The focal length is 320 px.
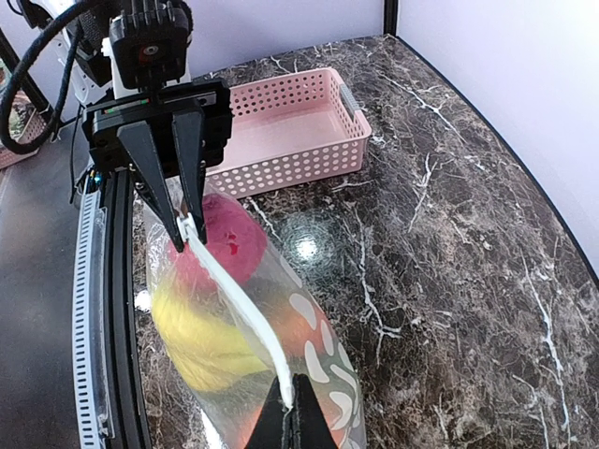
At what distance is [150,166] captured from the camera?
0.17 meters

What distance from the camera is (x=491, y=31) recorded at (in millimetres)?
452

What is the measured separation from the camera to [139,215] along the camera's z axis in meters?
0.52

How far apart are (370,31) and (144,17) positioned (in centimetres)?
89.3

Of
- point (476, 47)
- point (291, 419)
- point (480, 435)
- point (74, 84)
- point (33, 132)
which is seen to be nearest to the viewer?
point (291, 419)

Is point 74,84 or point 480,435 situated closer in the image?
point 480,435

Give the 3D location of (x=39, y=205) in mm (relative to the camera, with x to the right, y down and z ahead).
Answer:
(-578, -46, 582)

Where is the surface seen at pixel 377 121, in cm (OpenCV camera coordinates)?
(16.6, -19.8, 57.5)

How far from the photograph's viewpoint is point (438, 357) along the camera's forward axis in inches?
13.75

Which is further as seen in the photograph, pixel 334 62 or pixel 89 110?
pixel 334 62

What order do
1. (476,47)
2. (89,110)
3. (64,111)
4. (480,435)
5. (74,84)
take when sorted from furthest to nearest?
(64,111), (476,47), (74,84), (480,435), (89,110)

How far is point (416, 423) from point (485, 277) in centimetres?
22.0

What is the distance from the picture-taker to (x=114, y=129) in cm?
16.8

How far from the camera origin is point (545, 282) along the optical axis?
370 mm

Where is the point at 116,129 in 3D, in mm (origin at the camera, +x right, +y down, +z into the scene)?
(-105, -58, 169)

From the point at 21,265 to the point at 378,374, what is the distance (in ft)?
2.27

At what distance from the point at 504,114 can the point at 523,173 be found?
132 millimetres

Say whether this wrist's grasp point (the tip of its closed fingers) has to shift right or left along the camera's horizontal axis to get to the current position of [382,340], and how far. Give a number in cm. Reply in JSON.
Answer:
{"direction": "right", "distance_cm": 11.4}

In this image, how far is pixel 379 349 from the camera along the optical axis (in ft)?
1.20

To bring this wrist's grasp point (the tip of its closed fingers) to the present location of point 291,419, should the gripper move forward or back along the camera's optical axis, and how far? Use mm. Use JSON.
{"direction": "back", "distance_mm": 23}

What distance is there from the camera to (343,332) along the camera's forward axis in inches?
15.14

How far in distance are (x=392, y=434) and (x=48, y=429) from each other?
0.51 metres

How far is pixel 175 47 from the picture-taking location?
4.99 inches

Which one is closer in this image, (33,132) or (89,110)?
(89,110)

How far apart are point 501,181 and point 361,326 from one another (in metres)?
0.35

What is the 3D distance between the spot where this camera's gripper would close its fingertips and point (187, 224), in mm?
111

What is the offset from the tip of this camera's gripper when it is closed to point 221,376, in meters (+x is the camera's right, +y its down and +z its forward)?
(-0.039, 0.032, 0.069)
